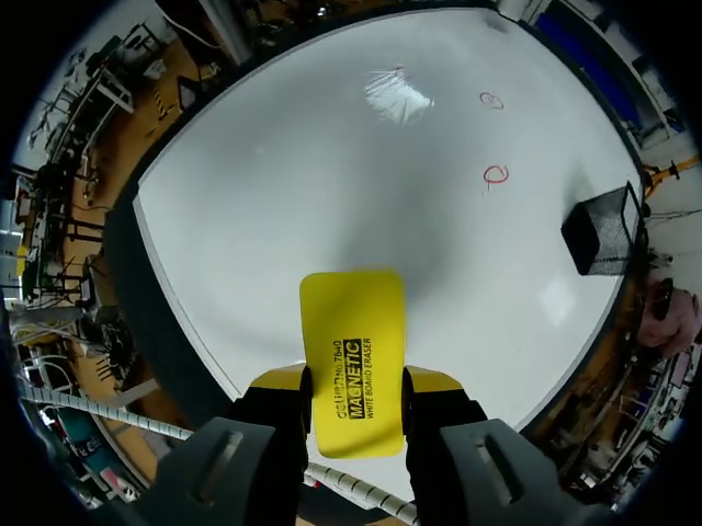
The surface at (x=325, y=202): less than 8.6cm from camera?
No.
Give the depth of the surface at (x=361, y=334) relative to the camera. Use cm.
I'd say 9.6cm.
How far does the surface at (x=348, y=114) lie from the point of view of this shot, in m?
Maybe 0.200m.
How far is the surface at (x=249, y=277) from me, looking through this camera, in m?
The surface at (x=249, y=277) sits about 0.198m away.
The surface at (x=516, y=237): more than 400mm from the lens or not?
No.
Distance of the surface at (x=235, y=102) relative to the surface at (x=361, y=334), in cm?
Somewhere around 30.4cm.
